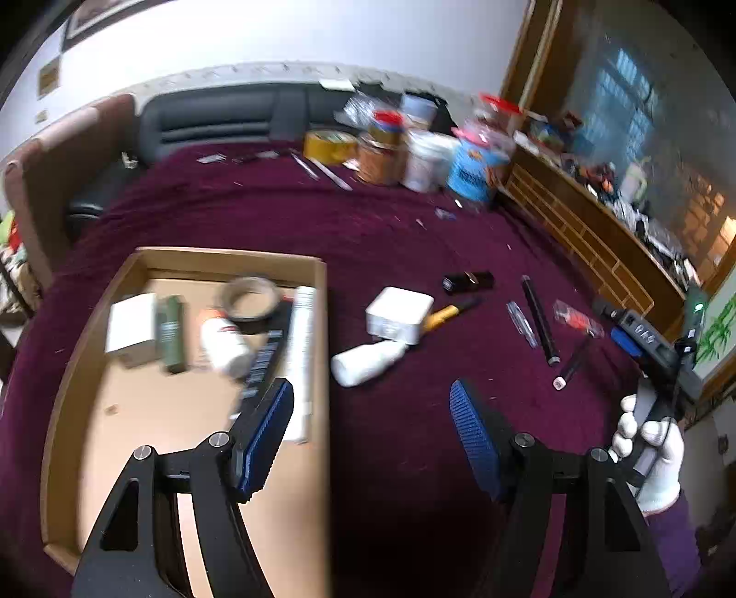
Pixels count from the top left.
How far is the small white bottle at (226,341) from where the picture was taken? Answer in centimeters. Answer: The camera is 18.7 cm from the small white bottle at (226,341).
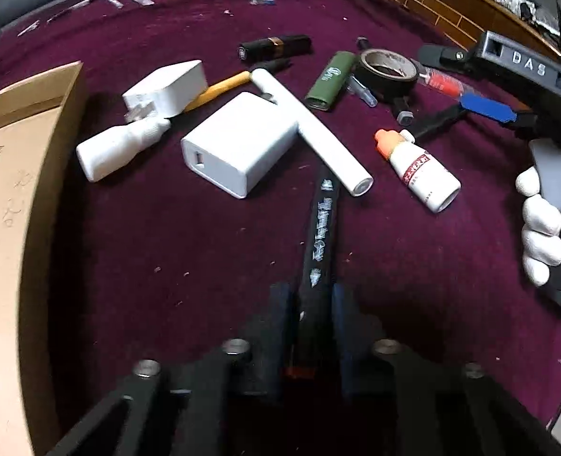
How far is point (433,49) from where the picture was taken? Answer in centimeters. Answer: The camera is 15.6 cm from point (433,49).
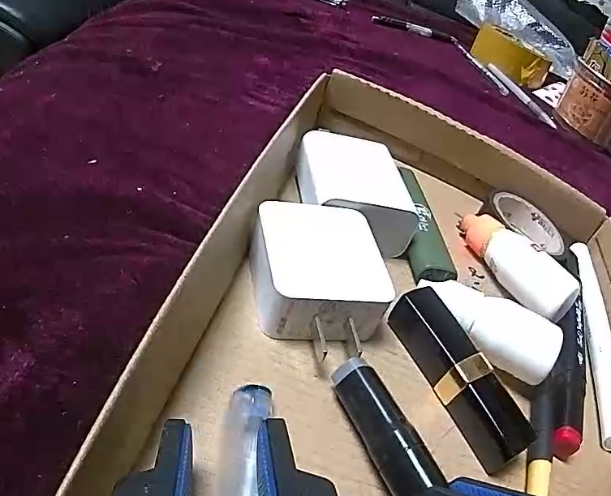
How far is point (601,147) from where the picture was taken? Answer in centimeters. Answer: The camera is 50.7 cm from point (601,147).
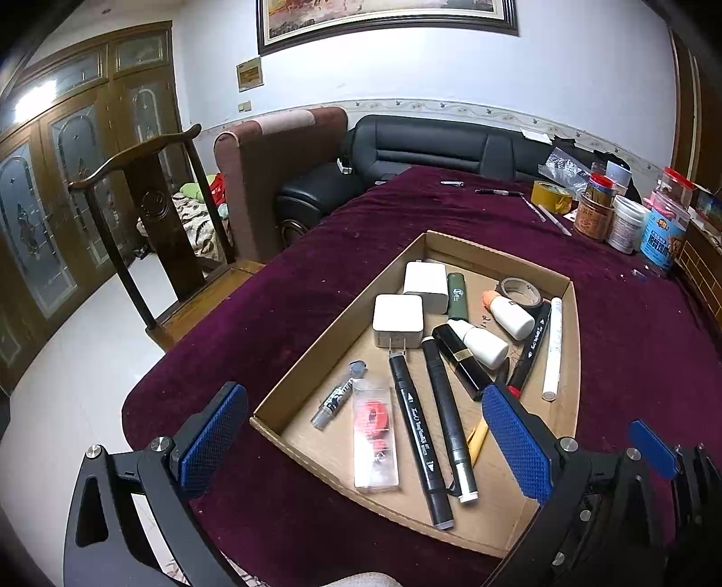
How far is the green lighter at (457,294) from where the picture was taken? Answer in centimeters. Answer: The camera is 27.8 cm from the green lighter at (457,294).
